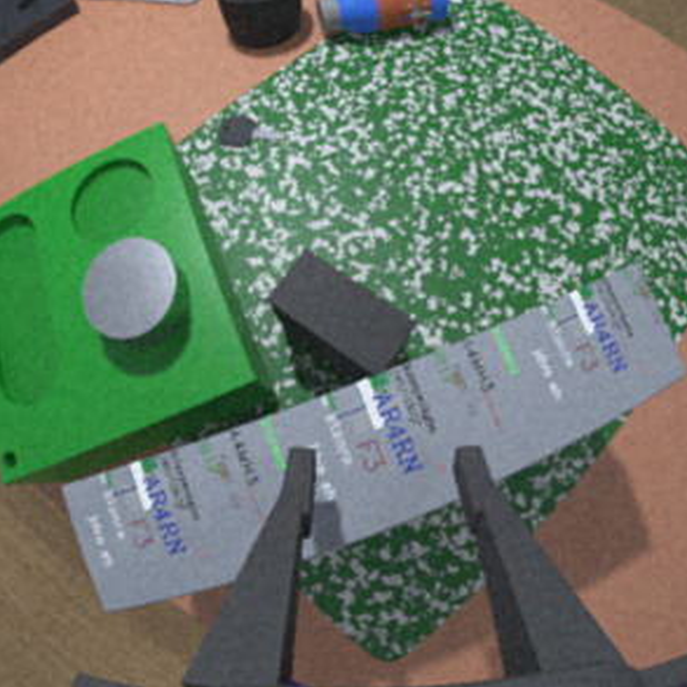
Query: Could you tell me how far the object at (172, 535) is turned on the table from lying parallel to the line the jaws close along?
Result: 22 degrees.
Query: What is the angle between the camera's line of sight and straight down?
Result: 12 degrees.
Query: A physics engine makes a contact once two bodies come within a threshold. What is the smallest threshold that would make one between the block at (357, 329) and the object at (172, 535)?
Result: 0.3 inches.
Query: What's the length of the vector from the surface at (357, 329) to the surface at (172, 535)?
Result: 5.0 inches.
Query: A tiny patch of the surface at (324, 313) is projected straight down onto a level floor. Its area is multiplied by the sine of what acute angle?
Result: 90 degrees.
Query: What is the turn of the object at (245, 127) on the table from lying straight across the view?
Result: 13 degrees.
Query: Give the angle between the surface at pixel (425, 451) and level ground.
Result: 0 degrees.
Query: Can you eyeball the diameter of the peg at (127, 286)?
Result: 1.9 inches.
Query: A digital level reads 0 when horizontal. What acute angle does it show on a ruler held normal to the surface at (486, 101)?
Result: 90 degrees.
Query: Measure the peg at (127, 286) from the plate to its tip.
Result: 0.9 inches.
